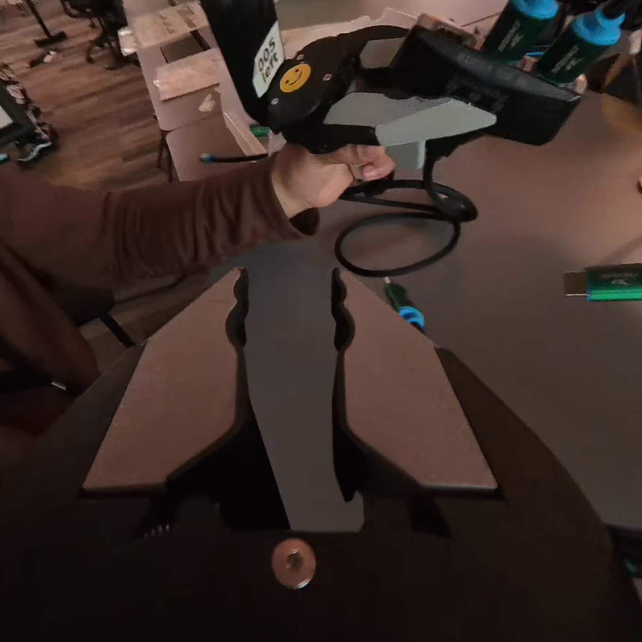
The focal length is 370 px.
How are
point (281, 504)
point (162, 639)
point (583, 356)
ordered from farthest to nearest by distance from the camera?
point (583, 356)
point (281, 504)
point (162, 639)

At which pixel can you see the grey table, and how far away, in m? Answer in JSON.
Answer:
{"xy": [568, 415], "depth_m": 0.291}

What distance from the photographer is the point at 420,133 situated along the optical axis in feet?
0.73

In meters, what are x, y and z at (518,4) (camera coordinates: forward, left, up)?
(0.161, -0.083, 0.135)

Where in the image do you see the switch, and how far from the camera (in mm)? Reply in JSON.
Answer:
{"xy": [520, 97], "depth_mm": 196}

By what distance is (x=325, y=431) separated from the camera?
302 millimetres

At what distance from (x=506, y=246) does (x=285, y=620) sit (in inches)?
16.22

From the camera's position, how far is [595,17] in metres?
0.16

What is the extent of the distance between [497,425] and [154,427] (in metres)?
0.07

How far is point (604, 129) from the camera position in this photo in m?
0.48

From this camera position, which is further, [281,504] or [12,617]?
[281,504]

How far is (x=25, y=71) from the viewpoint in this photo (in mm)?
3523

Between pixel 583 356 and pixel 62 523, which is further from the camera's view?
pixel 583 356

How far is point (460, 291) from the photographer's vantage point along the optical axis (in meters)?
0.37

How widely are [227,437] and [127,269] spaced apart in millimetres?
417

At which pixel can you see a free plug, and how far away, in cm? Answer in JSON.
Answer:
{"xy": [616, 282], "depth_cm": 21.8}

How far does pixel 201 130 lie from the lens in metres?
0.63

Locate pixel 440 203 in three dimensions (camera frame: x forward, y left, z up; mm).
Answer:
(376, -116, 118)

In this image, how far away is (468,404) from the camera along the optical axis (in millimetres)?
82

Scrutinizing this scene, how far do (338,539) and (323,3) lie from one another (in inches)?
48.63
